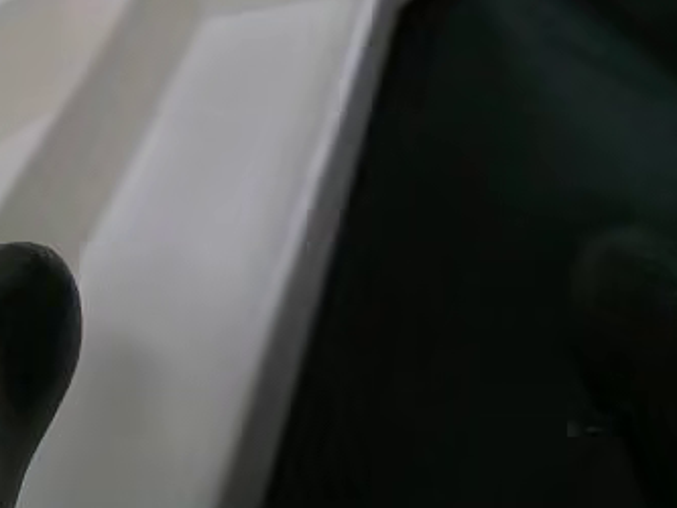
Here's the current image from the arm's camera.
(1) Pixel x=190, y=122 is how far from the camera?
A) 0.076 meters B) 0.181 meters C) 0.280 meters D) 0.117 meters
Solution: B
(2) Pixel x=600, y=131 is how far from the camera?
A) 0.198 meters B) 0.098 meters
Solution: A
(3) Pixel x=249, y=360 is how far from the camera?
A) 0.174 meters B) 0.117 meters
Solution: B
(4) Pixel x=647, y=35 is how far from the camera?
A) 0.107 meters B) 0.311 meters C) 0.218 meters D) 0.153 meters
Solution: C
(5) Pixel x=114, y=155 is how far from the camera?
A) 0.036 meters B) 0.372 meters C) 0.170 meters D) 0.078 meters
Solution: C
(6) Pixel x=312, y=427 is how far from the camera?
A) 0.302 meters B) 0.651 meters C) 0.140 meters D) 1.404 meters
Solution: C
